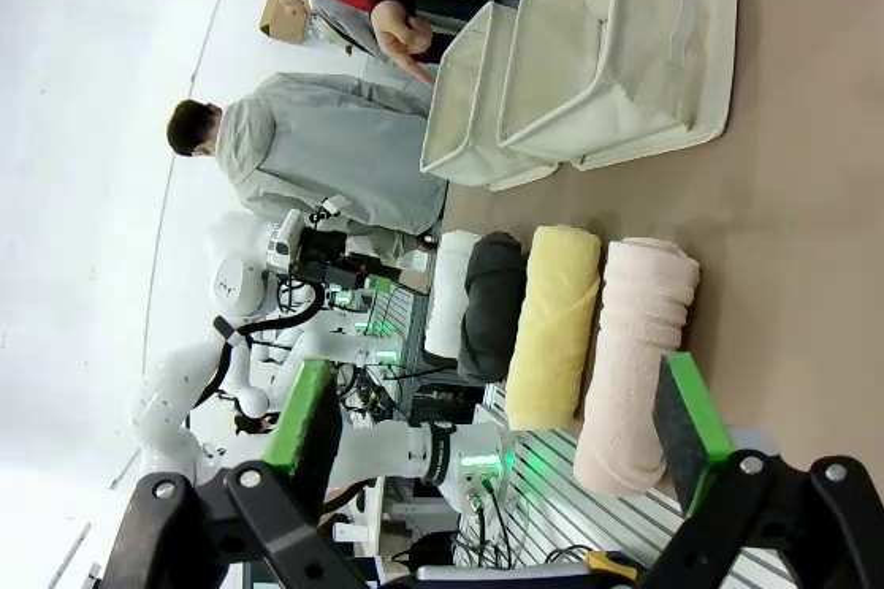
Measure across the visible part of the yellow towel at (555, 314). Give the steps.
Actual size ≈ 21.8 cm
Opposite edges: (535, 430), (571, 229)
Apparent size = √((571 - 535)² + (430 - 229)²) = 204 px
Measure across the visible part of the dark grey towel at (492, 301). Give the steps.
Actual size ≈ 21.1 cm
Opposite edges: (481, 381), (502, 233)
Apparent size = √((502 - 481)² + (381 - 233)²) = 149 px
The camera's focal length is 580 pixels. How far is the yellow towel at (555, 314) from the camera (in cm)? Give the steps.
Distance from the camera = focal length · actual size / apparent size = 580 · 21.8 / 204 = 62.0 cm
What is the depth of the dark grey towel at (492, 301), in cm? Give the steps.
Distance from the camera = focal length · actual size / apparent size = 580 · 21.1 / 149 = 82.1 cm
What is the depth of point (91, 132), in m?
3.96
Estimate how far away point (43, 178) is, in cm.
375.0
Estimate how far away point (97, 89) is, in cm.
397.1
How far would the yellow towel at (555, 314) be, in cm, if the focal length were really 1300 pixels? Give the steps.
Distance from the camera = focal length · actual size / apparent size = 1300 · 21.8 / 204 = 138.9 cm
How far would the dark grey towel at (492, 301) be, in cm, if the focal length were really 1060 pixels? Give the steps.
Distance from the camera = focal length · actual size / apparent size = 1060 · 21.1 / 149 = 150.1 cm
